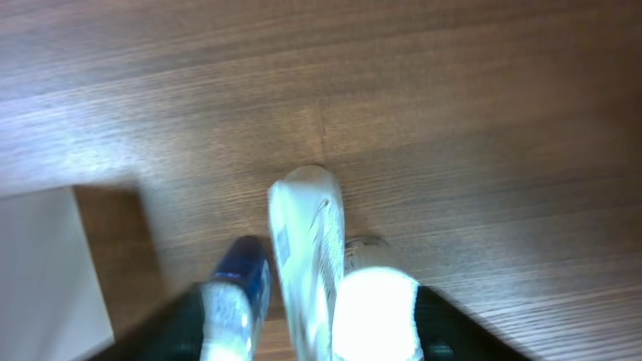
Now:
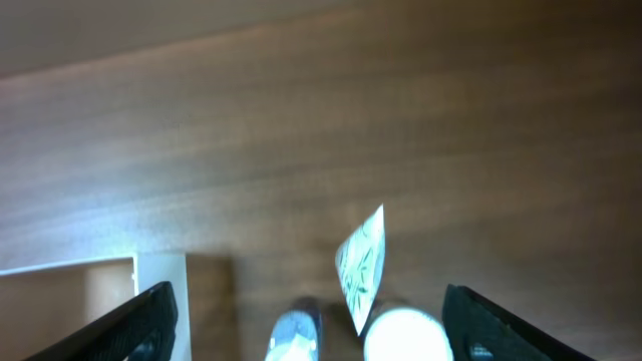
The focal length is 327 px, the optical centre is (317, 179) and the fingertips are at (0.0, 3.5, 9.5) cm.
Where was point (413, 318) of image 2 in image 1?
[388, 278]
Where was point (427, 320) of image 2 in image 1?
[401, 277]
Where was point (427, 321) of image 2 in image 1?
[401, 278]
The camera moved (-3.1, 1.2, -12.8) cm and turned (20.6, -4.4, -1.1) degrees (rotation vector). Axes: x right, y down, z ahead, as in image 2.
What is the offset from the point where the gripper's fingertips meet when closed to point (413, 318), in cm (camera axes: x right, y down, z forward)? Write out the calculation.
Same point in image 1: (388, 278)
Lens distortion: small
Without the rotation = (388, 278) rotated by (-20.6, 4.4, 1.1) degrees = (429, 436)
Disparity in y = 436 - 318 = 118 px
Pixels from centre = 436 - 179 = 257 px
Depth = (focal length * move down - pixels from centre * move ahead) / disparity = (327 * 1.2 - 257 * (-12.8)) / 118 = (392.4 - (-3289.6)) / 118 = 3682 / 118 = 31.2 cm
Right of the camera = (x - centre x) * depth / focal length = (413 - 317) * 31.2 / 327 = 9.2 cm
Down from the camera = (y - centre y) * depth / focal length = (318 - 179) * 31.2 / 327 = 13.3 cm
From the fingertips = (right, down, depth) - fingertips = (9.2, 13.3, 31.2) - (0.0, 3.5, 9.5) = (9.2, 9.8, 21.7) cm
Between the fingers? no
